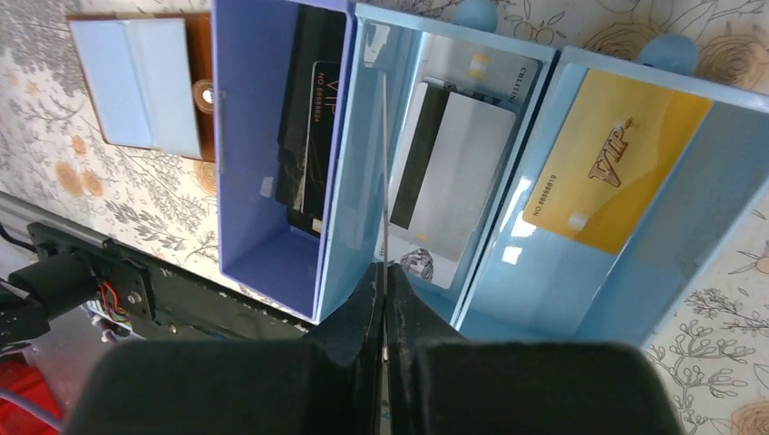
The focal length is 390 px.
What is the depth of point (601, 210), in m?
0.207
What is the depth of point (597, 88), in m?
0.186
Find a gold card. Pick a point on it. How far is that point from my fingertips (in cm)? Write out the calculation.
Where the fingertips would meet: at (386, 270), depth ≈ 14.9 cm
Gold card: at (634, 120), depth ≈ 18.5 cm
Ahead = object depth − fingertip depth = 18.5 − 14.9 = 3.6 cm
Right of the fingertips ≈ 11.8 cm
Down from the fingertips ≈ -6.7 cm
Straight-line distance = √(ahead² + right² + down²) = √(3.6² + 11.8² + (-6.7)²) = 14.0 cm
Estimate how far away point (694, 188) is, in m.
0.162
